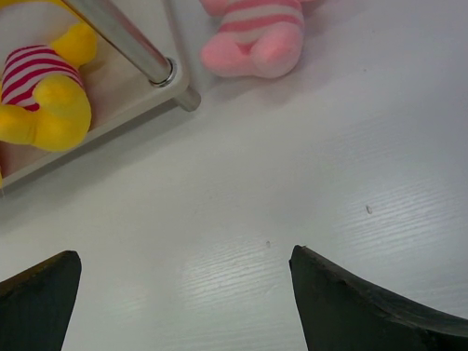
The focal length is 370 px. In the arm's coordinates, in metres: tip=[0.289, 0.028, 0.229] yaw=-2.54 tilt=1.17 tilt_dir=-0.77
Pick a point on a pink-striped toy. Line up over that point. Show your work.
Pink-striped toy: at (258, 39)
Spot straight below the gripper: (290, 280)
Error right in the image ≈ 0.004 m
Error up in the image ≈ 0.198 m
Image right, in the arm's axes = (cos(yaw), sin(yaw)) = (cos(-2.54), sin(-2.54)) = (-0.824, -0.566)
Image up, in the arm's axes = (-sin(yaw), cos(yaw)) = (0.566, -0.824)
Move = error right × image right + error up × image up = 0.004 × (-0.824, -0.566) + 0.198 × (0.566, -0.824) = (0.109, -0.165) m
Goal = tip + move = (0.289, 0.028) + (0.109, -0.165) = (0.398, -0.137) m
Length of the move = √(0.109² + (-0.165)²) = 0.198 m
Lined up already (within 0.02 m)? 0.198 ≥ 0.02, so no
